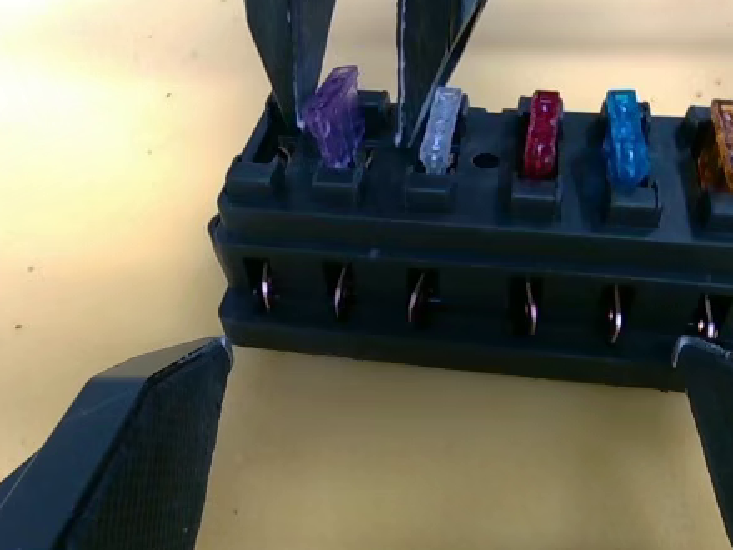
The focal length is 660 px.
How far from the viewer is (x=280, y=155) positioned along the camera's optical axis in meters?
0.12

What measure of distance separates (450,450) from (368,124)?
61mm

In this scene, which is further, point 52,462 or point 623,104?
point 623,104

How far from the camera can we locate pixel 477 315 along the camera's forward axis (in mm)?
118

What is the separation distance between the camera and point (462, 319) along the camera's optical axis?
118mm

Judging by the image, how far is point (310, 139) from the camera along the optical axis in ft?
0.40

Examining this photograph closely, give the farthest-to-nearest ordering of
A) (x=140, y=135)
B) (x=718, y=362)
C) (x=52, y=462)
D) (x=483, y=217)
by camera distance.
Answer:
(x=140, y=135) → (x=483, y=217) → (x=718, y=362) → (x=52, y=462)

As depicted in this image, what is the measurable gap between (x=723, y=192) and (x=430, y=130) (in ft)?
0.16

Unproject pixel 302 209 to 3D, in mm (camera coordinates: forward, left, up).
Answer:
(111, 11, 11)

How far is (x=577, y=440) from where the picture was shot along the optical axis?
11.1cm

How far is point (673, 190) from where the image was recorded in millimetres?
107

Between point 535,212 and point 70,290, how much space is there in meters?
0.10

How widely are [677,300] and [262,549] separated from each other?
78 millimetres

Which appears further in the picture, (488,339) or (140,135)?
(140,135)

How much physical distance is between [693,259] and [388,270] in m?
0.05

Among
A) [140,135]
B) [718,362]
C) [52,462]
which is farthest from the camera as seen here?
[140,135]

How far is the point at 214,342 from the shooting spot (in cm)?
10.1

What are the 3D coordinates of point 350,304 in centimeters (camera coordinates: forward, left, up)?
(12.0, 0.3, -0.5)

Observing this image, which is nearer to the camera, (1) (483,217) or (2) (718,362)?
(2) (718,362)

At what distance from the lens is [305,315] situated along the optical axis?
122mm

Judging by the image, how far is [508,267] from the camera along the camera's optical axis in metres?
0.11

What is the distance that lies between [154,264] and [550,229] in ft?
0.28

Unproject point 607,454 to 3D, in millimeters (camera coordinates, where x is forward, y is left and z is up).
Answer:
(109, -41, -30)
